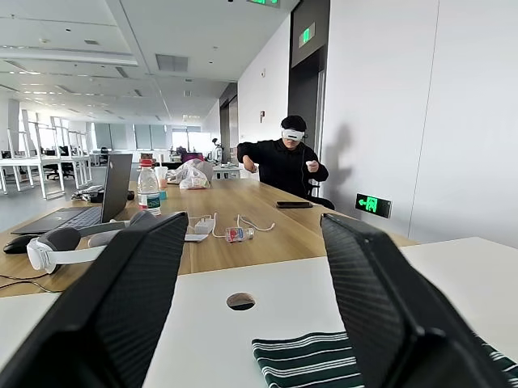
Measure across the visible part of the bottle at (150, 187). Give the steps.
Physical size ≈ 5.7 cm
Edges: (138, 188), (158, 187)
Apparent size = √((158 - 138)² + (188 - 187)²) = 20 px
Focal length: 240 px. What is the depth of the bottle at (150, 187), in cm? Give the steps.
Distance = focal length × physical size / apparent size = 240 × 5.7 / 20 = 68.4 cm
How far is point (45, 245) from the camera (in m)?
0.441
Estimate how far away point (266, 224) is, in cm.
81.4
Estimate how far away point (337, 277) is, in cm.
8.5
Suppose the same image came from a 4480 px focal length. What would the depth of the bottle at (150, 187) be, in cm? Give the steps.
Distance = focal length × physical size / apparent size = 4480 × 5.7 / 20 = 1276.8 cm
